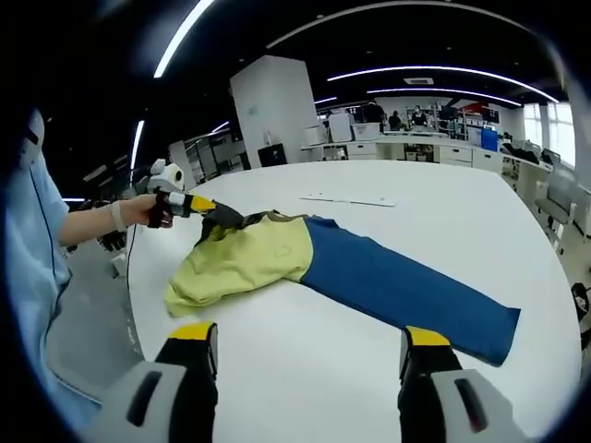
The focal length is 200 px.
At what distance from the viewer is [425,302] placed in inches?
7.66

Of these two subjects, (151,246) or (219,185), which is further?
(219,185)

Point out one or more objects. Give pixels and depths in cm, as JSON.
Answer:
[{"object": "thin white strip", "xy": [349, 198], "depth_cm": 52.7}, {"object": "long blue template", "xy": [406, 278], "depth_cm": 23.6}, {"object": "garment", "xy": [246, 258], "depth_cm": 33.4}]

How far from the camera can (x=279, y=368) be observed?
0.169m

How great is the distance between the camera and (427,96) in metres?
3.987

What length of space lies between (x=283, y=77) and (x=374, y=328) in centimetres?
341.2

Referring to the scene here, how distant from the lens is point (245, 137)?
2955 millimetres

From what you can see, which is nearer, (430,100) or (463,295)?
(463,295)

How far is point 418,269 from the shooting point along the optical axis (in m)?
0.244

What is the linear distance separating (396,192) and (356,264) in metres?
0.343

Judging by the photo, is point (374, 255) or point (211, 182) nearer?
point (374, 255)

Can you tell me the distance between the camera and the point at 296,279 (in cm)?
28.0

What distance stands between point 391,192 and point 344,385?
512mm

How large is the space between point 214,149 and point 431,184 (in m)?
5.997

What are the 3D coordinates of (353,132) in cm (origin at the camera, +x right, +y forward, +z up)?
(59.6, 212.6, 128.5)

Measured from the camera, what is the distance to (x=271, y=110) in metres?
2.444

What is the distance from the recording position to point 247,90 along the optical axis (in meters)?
2.464

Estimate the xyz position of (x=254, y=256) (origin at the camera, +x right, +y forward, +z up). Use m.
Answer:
(-0.091, 0.343, -0.036)
